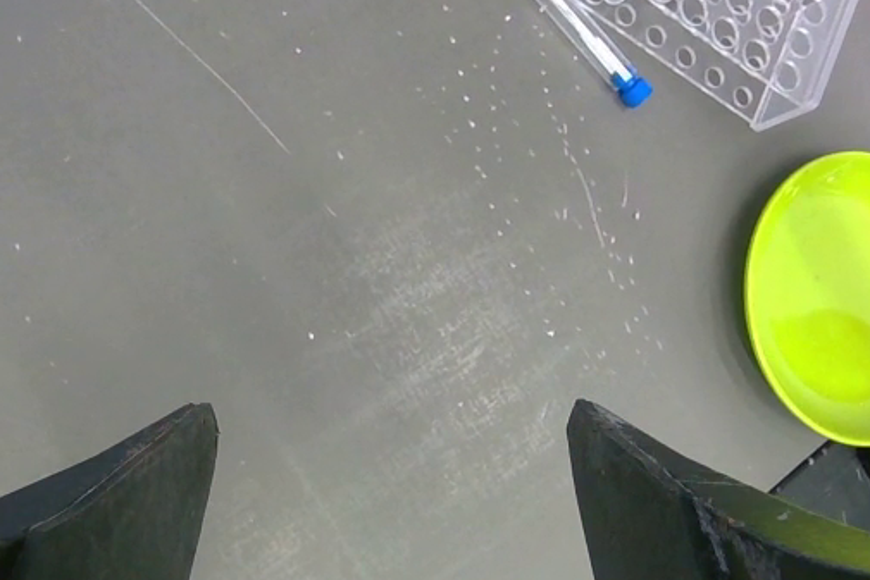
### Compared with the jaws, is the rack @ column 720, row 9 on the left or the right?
Right

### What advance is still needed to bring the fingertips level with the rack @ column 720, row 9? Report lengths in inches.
9.5 in

